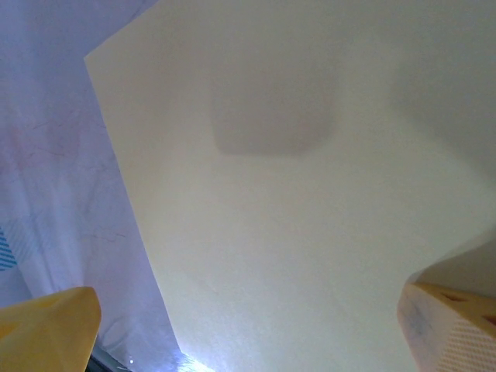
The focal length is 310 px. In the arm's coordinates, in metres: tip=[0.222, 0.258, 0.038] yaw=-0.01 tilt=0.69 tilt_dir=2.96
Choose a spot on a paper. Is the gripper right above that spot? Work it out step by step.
Paper: at (295, 217)
Spot straight below the gripper: (297, 260)
Gap right in the picture ≈ -0.001 m
Gap up in the picture ≈ 0.018 m
Picture right, in the arm's axes = (cos(yaw), sin(yaw)) = (cos(-0.01), sin(-0.01)) = (1.000, -0.010)
Picture up, in the arm's axes = (-sin(yaw), cos(yaw)) = (0.010, 1.000)
Move = gap right × picture right + gap up × picture up = -0.001 × (1.000, -0.010) + 0.018 × (0.010, 1.000) = (-0.001, 0.018) m
New position = tip + move = (0.222, 0.258) + (-0.001, 0.018) = (0.221, 0.276) m
Length of the move = √((-0.001)² + 0.018²) = 0.018 m
Lined up (within 0.02 m)? 0.018 < 0.02, so yes
